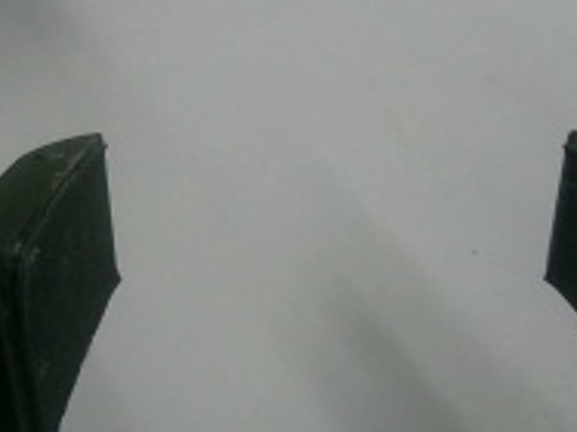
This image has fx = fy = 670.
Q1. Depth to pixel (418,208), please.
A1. Looking through the camera, pixel (418,208) is about 0.182 m away.

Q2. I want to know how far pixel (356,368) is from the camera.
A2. The camera sees pixel (356,368) at a depth of 0.161 m.

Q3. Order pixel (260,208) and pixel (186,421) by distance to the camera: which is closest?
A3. In the depth comparison of pixel (260,208) and pixel (186,421), the closer one is pixel (186,421).

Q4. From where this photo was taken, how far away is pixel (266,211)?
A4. Relative to the camera, pixel (266,211) sits at a depth of 0.189 m.

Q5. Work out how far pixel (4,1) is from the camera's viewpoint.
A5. The depth of pixel (4,1) is 0.262 m.

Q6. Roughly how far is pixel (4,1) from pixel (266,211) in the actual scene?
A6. Pixel (4,1) and pixel (266,211) sit about 0.154 m from each other.

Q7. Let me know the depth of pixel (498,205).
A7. Pixel (498,205) appears at a camera distance of 0.179 m.

